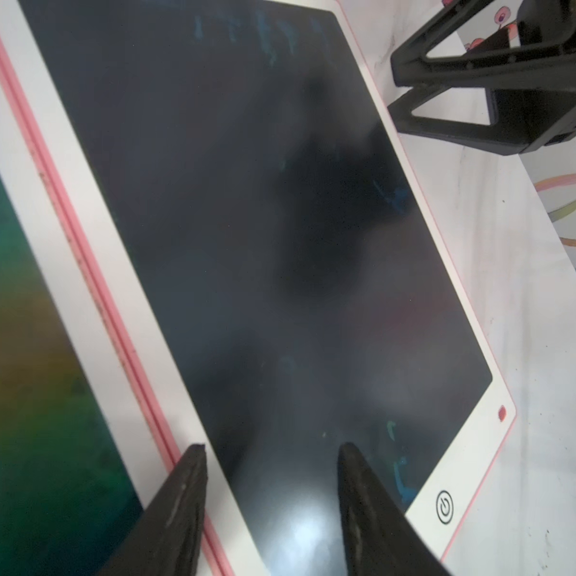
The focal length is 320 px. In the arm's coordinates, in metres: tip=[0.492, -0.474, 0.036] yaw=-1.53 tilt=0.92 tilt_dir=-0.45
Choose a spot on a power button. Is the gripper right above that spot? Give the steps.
Power button: at (444, 507)
Going straight down, the gripper lands at: (249, 455)
Offset right in the image ~ 0.109 m
Offset up in the image ~ -0.031 m
Image right, in the arm's axes = (cos(yaw), sin(yaw)) = (cos(-1.53), sin(-1.53)) = (0.041, -0.999)
Image up, in the arm's axes = (-sin(yaw), cos(yaw)) = (0.999, 0.041)
Move = offset right * image right + offset up * image up = 0.109 * (0.041, -0.999) + (-0.031) * (0.999, 0.041) = (-0.026, -0.110) m
New position = tip + move = (0.492, -0.474) + (-0.026, -0.110) = (0.466, -0.584) m
Distance to move = sqrt((-0.026)**2 + (-0.110)**2) = 0.113 m
Lined up (within 0.02 m)? 0.113 >= 0.02, so no
